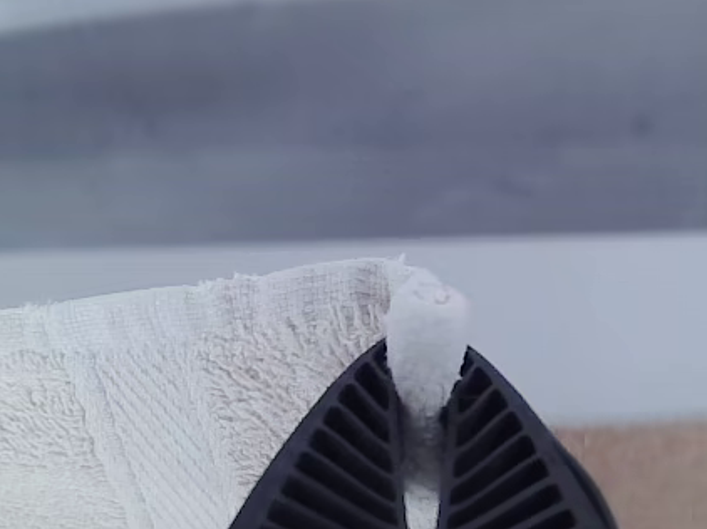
Comparing how far pixel 356,54 and pixel 543,390 are from the camera, the nearer is pixel 543,390.
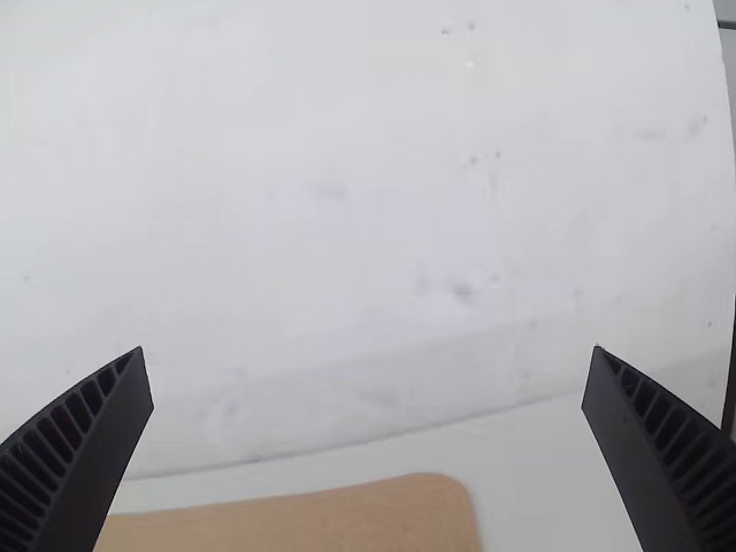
Comparing how far pixel 16,374 and pixel 322,78 are from the camera, the nearer is pixel 322,78.
